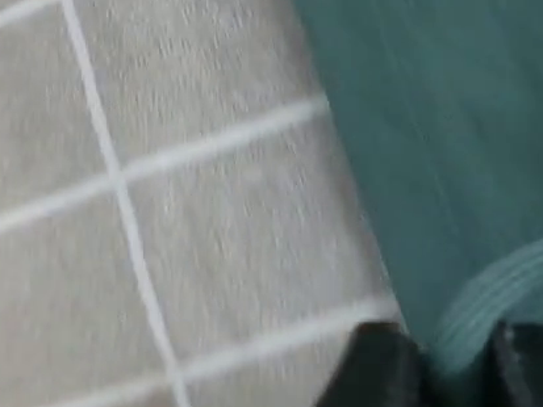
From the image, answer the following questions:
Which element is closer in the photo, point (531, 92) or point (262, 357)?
point (531, 92)

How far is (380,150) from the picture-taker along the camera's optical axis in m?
0.229

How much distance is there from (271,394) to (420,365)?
0.139 m

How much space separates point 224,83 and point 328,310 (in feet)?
0.168

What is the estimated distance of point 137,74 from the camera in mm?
254

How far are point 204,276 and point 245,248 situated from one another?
0.035 feet

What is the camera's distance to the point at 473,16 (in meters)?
0.221

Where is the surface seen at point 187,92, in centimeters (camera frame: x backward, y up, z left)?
(-24.9, 2.3, 1.7)

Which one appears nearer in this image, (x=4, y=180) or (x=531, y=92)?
(x=531, y=92)

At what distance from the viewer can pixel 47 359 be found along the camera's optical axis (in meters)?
0.261

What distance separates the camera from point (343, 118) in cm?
23.1

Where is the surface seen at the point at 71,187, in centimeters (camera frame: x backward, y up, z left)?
(-25.9, 0.4, 4.2)

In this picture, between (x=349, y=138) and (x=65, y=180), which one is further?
(x=65, y=180)

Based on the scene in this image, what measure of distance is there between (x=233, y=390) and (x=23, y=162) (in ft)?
0.222

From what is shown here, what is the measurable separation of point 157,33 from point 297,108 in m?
0.036

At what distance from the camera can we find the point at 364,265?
0.768 feet

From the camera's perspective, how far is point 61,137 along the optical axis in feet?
0.855

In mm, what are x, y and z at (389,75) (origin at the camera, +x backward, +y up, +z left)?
(-228, 25, -23)

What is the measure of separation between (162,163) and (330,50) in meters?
0.045

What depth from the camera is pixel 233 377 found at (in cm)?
24.5

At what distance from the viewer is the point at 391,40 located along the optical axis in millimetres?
227
